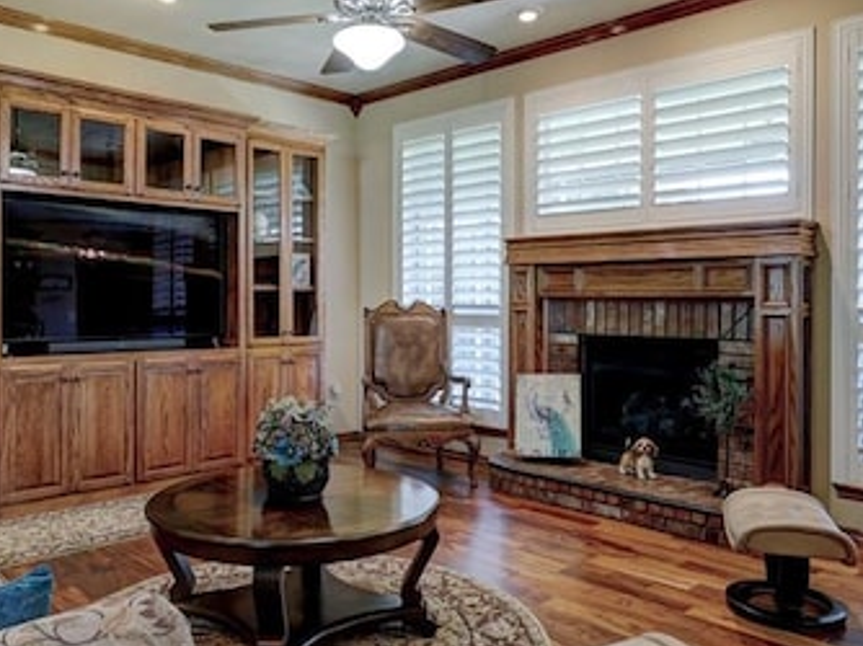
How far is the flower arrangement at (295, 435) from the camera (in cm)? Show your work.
Endpoints: (253, 437), (337, 437)
Actual size ~ 30.4 cm
Apparent size = 337 - 253 = 84 px
Focal length ~ 780 px
Distance from the camera = focal length * actual size / apparent size = 780 * 30.4 / 84 = 282.3 cm
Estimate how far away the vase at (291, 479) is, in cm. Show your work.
Endpoints: (262, 476), (330, 476)
Actual size ~ 24.4 cm
Apparent size = 330 - 262 = 68 px
Distance from the camera = focal length * actual size / apparent size = 780 * 24.4 / 68 = 279.9 cm
